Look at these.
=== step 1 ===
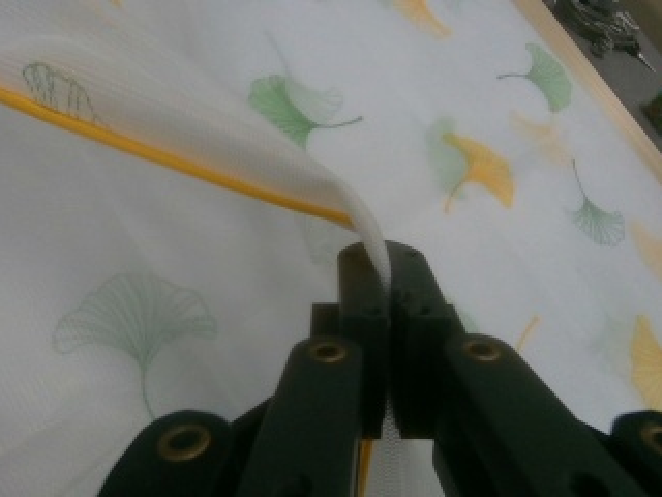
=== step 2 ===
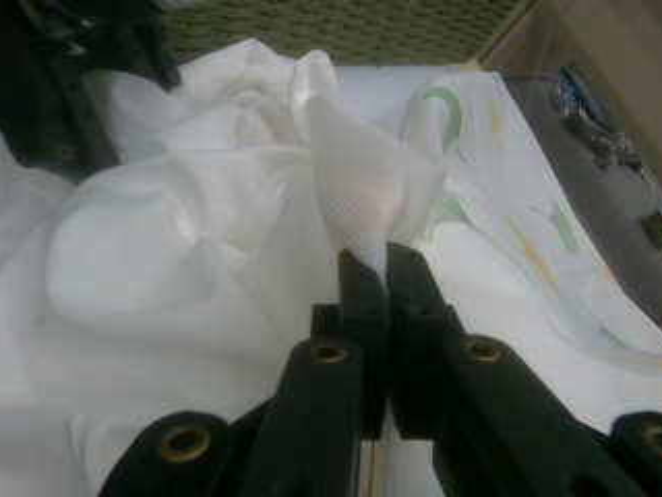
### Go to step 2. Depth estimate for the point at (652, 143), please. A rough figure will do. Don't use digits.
One hundred fifty-five centimetres

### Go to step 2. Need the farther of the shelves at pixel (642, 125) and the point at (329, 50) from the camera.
The shelves at pixel (642, 125)

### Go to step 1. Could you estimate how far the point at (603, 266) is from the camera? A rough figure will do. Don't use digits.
Twenty-seven centimetres

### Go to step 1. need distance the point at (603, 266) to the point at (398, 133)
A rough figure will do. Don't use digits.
Fifteen centimetres

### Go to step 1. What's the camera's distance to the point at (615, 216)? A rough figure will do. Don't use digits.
Thirty centimetres

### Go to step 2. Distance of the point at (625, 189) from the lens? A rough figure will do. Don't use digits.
Two hundred twenty-nine centimetres

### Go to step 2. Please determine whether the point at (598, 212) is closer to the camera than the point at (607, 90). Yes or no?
No

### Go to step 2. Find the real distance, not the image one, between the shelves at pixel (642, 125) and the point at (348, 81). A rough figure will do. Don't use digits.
One hundred sixty-one centimetres

